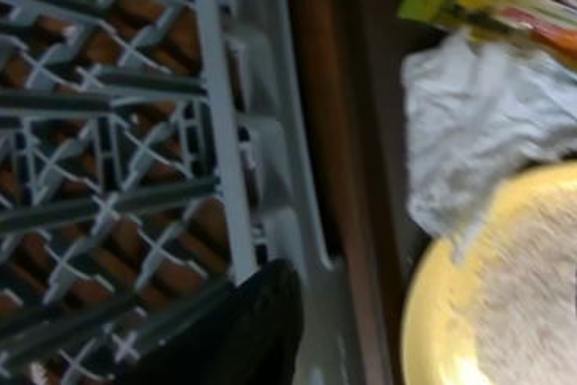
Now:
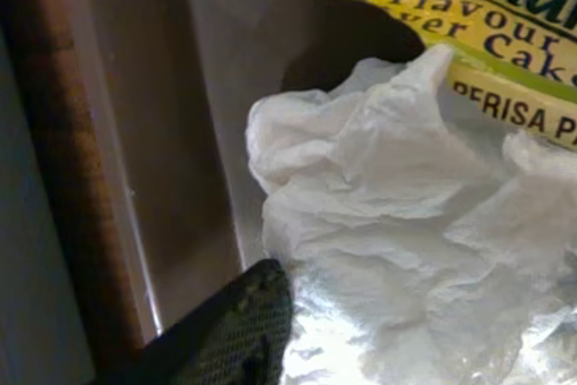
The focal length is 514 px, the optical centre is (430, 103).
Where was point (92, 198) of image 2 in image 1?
[319, 114]
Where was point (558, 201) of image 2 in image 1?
[500, 85]
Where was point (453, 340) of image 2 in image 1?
[471, 134]
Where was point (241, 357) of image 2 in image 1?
on the gripper
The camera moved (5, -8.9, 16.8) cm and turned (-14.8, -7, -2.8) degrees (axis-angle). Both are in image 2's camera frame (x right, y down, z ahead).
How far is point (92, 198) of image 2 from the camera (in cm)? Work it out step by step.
Match in image 1: (319, 114)
Lens distortion: small
Corrected for the turn = (319, 114) rotated by (14.8, 7, 2.8) degrees = (384, -24)
Shift in x = 384 - 92 = 292 px
Pixels from centre = 384 - 430 = -46 px
Depth = (focal length * move right - pixels from centre * move ahead) / shift = (514 * 5 - (-46) * 16.8) / 292 = (2570 - (-772.8)) / 292 = 3342.8 / 292 = 11.4 cm
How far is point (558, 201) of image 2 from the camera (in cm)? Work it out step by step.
Match in image 1: (500, 85)
Lens distortion: small
Corrected for the turn = (500, 85) rotated by (14.8, 7, 2.8) degrees = (575, -49)
Shift in y = -49 - 201 = -250 px
Pixels from centre = -49 - 103 = -152 px
Depth = (focal length * move down - pixels from centre * move ahead) / shift = (514 * (-8.9) - (-152) * 16.8) / (-250) = (-4574.6 - (-2553.6)) / (-250) = -2021 / (-250) = 8.1 cm
